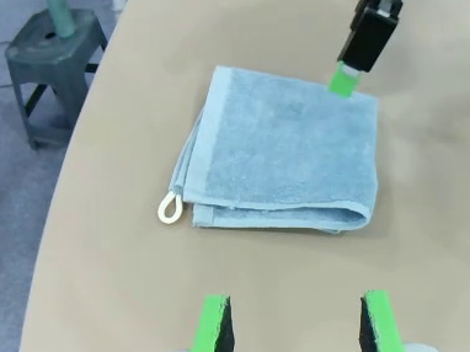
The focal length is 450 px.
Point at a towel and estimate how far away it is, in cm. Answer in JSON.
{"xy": [277, 154], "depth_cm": 44.9}
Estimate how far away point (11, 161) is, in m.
1.413
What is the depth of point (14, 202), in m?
1.334
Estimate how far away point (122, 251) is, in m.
0.381
